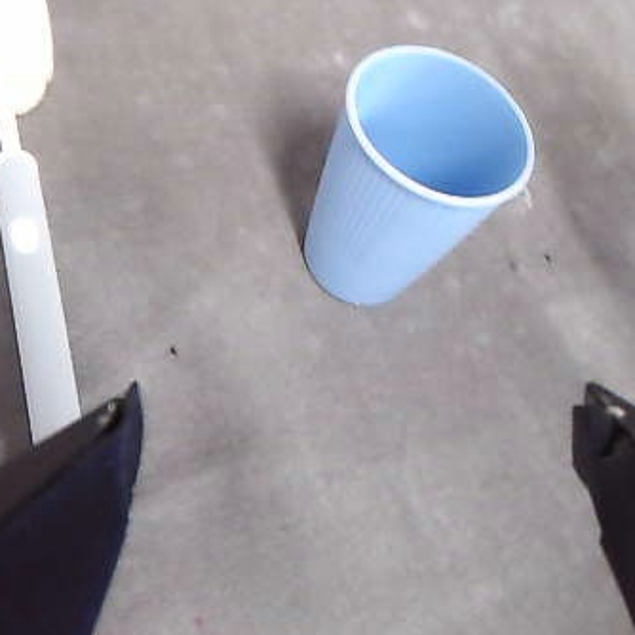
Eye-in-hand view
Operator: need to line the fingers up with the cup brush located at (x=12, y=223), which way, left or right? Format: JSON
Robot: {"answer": "left"}
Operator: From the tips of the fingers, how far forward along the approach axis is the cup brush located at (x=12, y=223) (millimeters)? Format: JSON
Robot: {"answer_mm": 226}
